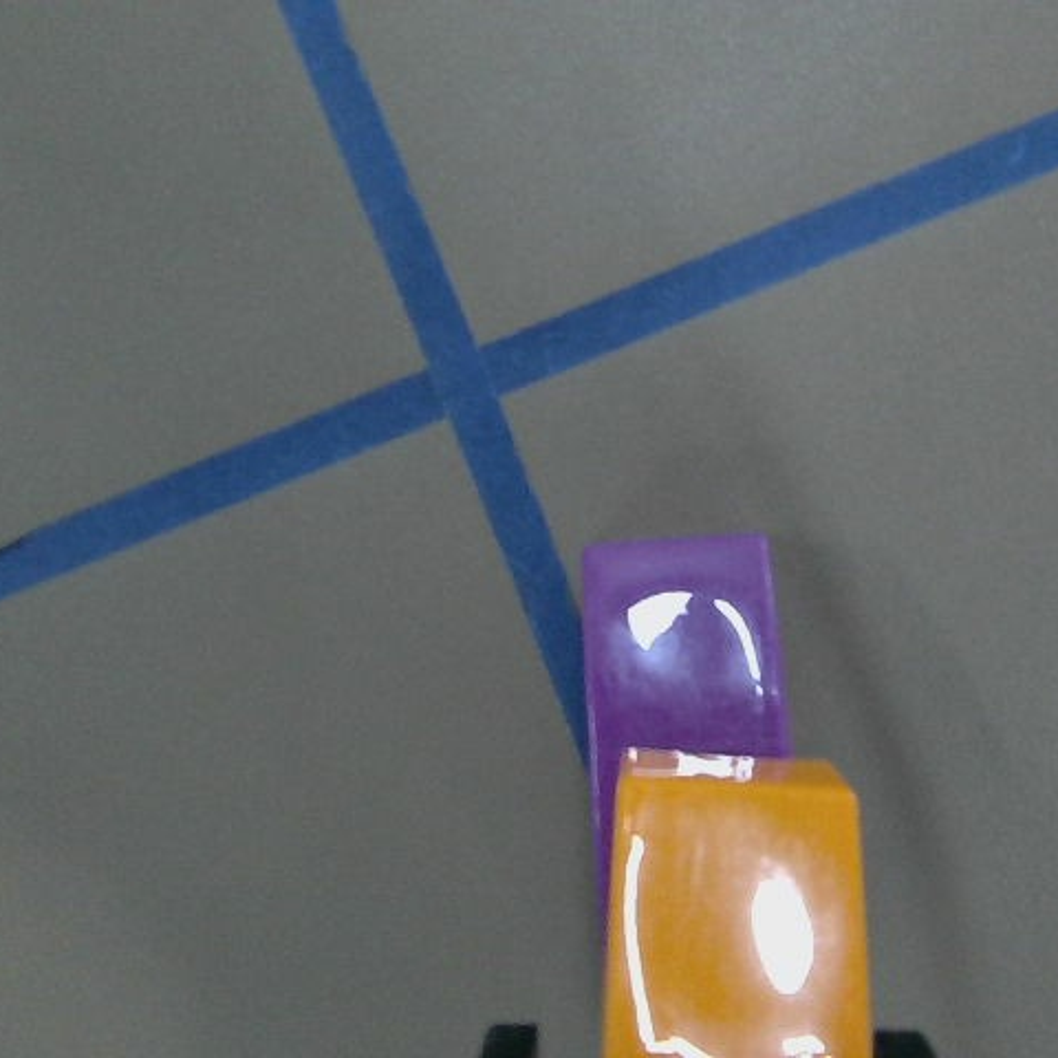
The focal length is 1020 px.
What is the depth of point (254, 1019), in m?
0.19
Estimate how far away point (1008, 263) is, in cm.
18.6
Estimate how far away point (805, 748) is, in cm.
18.7
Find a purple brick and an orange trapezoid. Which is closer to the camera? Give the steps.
Purple brick: pixel (682, 651), depth ≈ 16.4 cm
Orange trapezoid: pixel (735, 909), depth ≈ 13.0 cm
Compare the depths: 13.0 < 16.4
Closer to the camera: orange trapezoid
